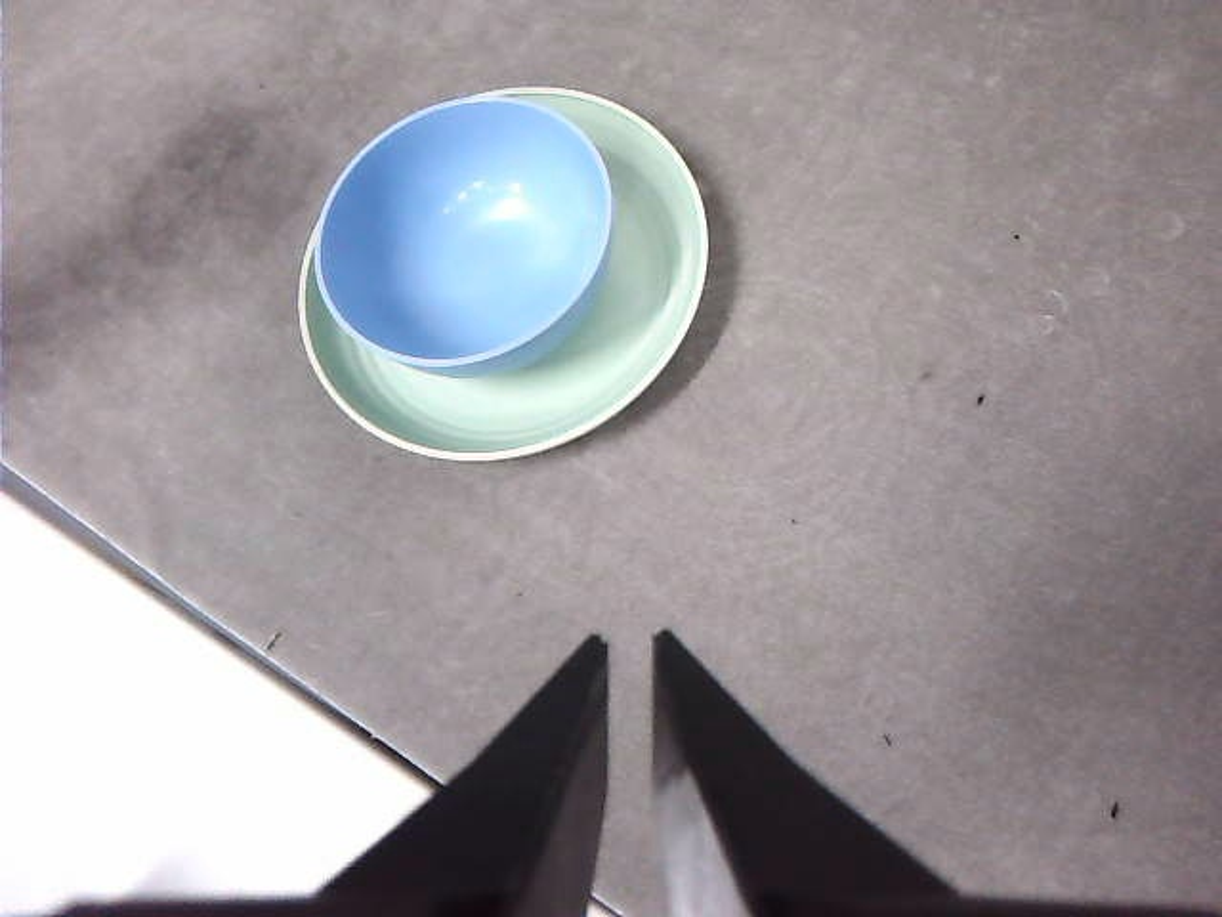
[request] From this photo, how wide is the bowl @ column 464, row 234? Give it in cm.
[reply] For the bowl @ column 464, row 234, the width is 12.8 centimetres.
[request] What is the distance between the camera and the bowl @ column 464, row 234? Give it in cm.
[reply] In camera coordinates, the bowl @ column 464, row 234 has a depth of 43.0 centimetres.
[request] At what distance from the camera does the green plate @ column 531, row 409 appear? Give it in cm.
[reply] Measured from the camera, the green plate @ column 531, row 409 is 39.9 centimetres away.
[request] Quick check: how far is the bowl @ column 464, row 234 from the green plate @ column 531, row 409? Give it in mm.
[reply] A straight line from the bowl @ column 464, row 234 to the green plate @ column 531, row 409 would be 101 millimetres long.
